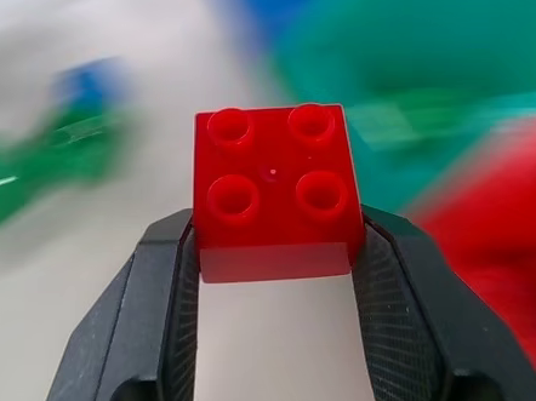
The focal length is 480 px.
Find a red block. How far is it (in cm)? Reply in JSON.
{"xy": [274, 210], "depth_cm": 8.9}
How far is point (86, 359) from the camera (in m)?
0.061
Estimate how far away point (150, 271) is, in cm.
7.2
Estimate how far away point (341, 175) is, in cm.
9.2
